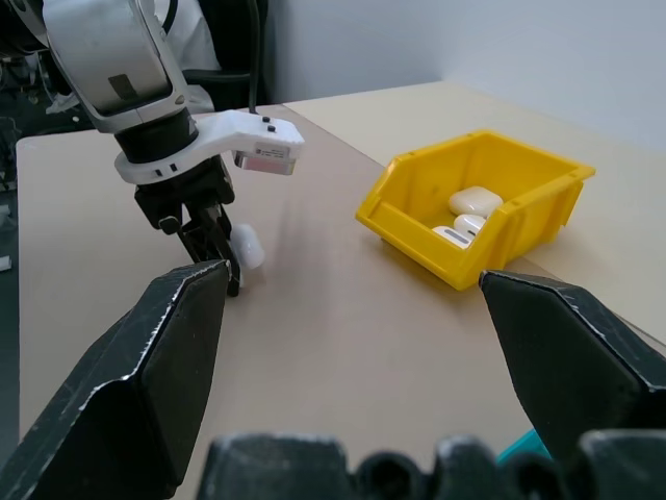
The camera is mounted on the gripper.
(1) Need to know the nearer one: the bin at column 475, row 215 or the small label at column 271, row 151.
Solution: small label
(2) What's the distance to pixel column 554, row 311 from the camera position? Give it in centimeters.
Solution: 7.2
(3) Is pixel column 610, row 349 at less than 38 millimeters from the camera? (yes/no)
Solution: No.
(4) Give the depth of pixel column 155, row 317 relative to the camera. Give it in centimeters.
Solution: 6.6
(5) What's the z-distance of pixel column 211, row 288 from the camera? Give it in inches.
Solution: 3.4
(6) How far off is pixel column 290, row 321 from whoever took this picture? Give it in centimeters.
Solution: 29.3
